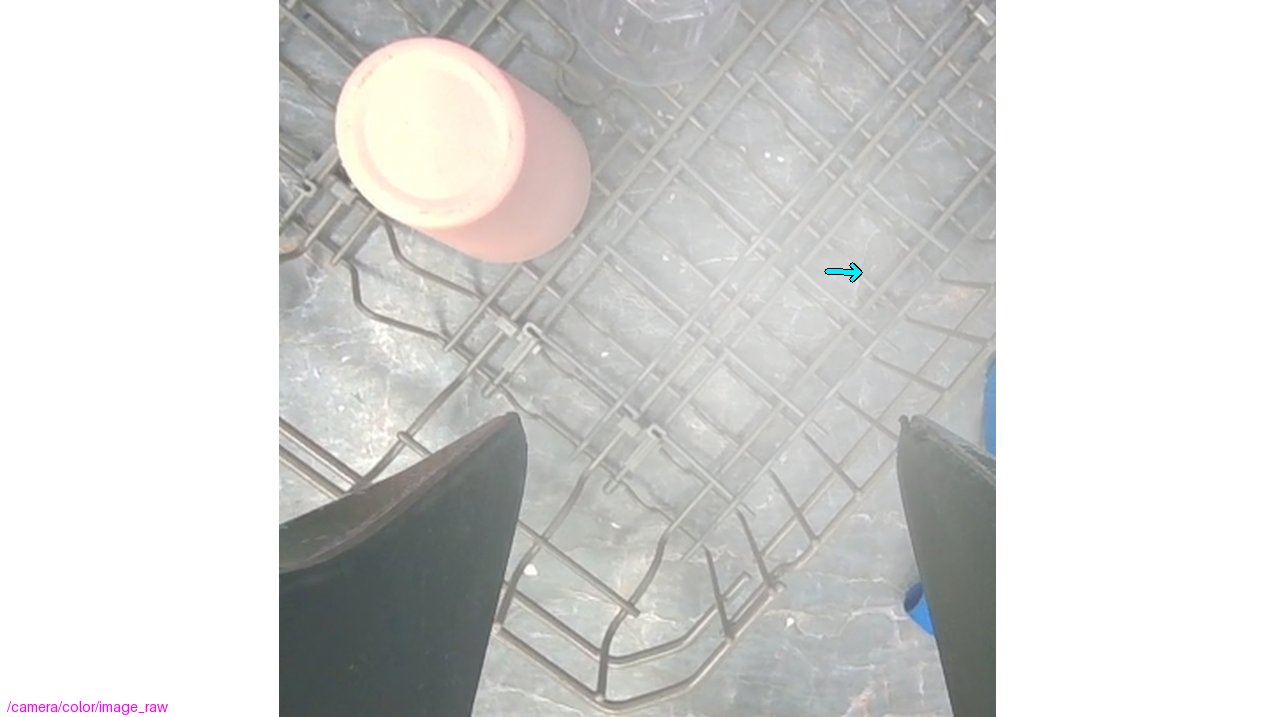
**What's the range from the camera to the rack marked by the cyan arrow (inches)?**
15.1

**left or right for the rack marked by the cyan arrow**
right

